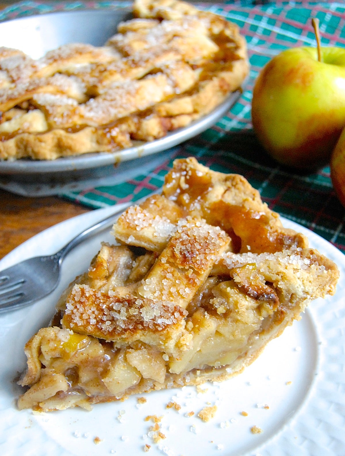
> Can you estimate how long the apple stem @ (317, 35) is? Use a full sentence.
Measured end to end, the apple stem @ (317, 35) is approximately 24 millimetres.
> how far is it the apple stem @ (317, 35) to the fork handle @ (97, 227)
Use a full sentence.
The distance separating the apple stem @ (317, 35) and the fork handle @ (97, 227) is roughly 158 millimetres.
